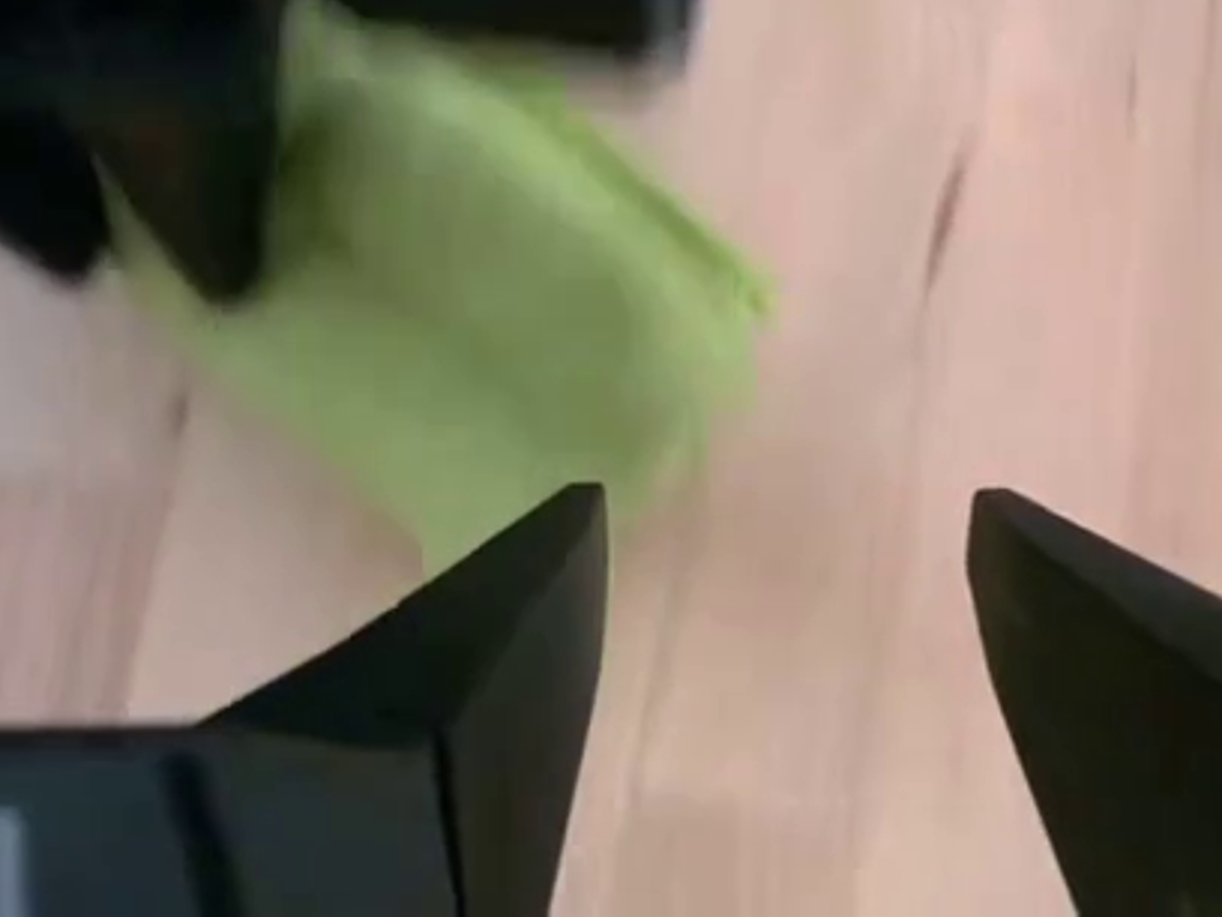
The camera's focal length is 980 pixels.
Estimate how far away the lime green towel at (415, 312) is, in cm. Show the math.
Physical size ≈ 8.0 cm
Opposite edges: (303, 439), (587, 121)
Apparent size = sqrt((587 - 303)^2 + (439 - 121)^2) = 426 px
Distance from the camera = focal length * physical size / apparent size = 980 * 8.0 / 426 = 18.4 cm
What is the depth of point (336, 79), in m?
0.175
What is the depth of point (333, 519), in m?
0.181
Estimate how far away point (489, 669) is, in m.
0.069
